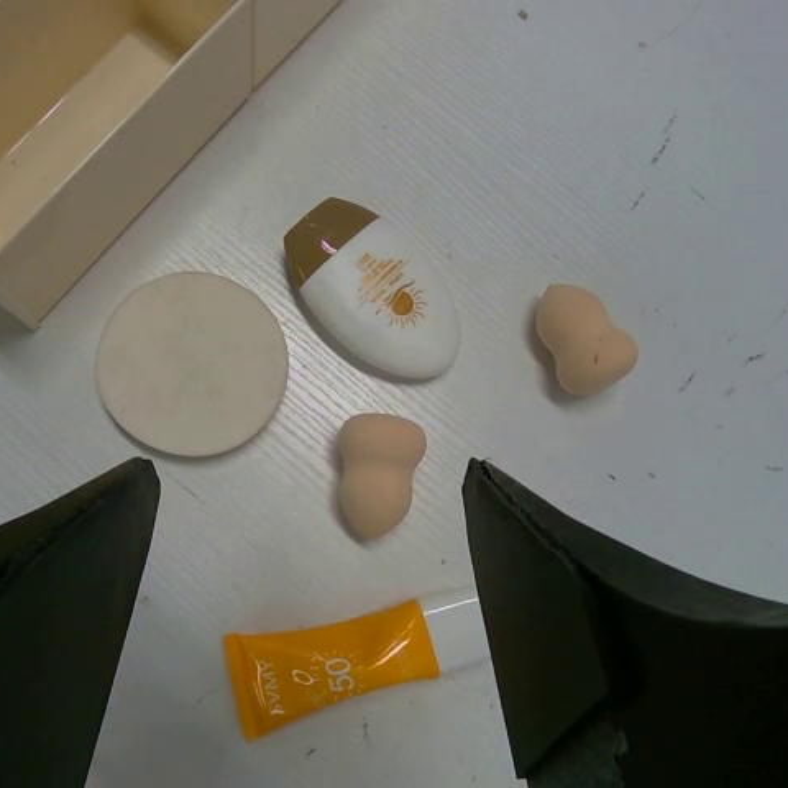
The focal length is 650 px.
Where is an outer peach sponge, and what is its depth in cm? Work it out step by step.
Position in the image: (583, 340)
Edge pixels: (541, 296), (614, 383)
Apparent size = sqrt((614 - 541)^2 + (383 - 296)^2) = 114 px
Physical size ≈ 5.5 cm
Depth = focal length * physical size / apparent size = 650 * 5.5 / 114 = 31.4 cm
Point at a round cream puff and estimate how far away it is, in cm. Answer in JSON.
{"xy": [192, 363], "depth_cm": 29.9}
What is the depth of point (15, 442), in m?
0.292
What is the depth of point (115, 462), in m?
0.296
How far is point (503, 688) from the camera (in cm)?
11.6
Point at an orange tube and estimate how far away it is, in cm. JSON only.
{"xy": [329, 680], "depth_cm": 26.8}
